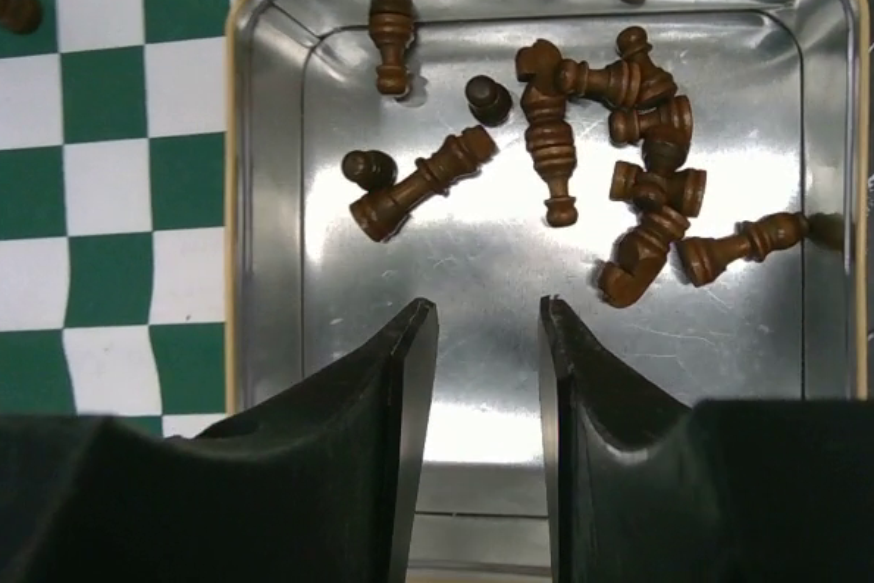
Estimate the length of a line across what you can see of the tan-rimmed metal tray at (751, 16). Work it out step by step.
Real size ≈ 18.4 cm
Edges: (232, 262), (862, 259)
Size in pixels = √((862 - 232)² + (262 - 259)²) = 630 px
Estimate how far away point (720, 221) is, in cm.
22.4
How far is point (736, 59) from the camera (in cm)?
22.2
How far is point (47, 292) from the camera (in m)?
0.254
